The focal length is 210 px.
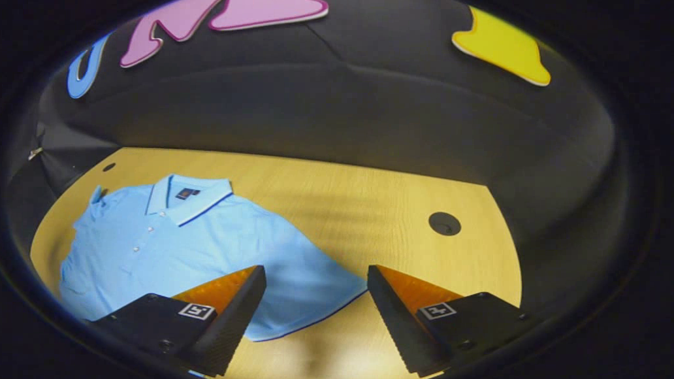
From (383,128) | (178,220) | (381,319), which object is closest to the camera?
(381,319)

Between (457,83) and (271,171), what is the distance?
1.242ft

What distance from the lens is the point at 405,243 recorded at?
281 mm

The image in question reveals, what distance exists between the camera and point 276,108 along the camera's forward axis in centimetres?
31.4

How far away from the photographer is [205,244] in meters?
0.233

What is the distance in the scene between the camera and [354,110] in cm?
31.0

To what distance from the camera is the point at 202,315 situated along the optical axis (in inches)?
2.41

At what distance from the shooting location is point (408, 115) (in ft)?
1.006

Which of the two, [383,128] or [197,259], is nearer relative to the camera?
[197,259]

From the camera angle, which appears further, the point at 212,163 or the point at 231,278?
the point at 212,163

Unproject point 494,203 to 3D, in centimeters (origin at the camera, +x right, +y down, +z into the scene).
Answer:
(34.9, 3.6, 36.5)

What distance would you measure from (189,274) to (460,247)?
38.7cm

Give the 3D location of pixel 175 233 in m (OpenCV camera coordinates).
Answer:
(-0.238, 0.077, 0.235)

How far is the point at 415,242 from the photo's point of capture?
28.3cm

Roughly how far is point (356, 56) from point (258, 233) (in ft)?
1.002

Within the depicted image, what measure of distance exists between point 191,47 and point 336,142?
0.324m

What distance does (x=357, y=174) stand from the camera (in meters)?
0.409

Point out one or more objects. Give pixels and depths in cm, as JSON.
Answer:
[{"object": "yellow wooden table", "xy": [394, 200], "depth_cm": 35.4}, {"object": "yellow-tan wood-grain table", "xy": [368, 208], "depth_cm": 33.3}]
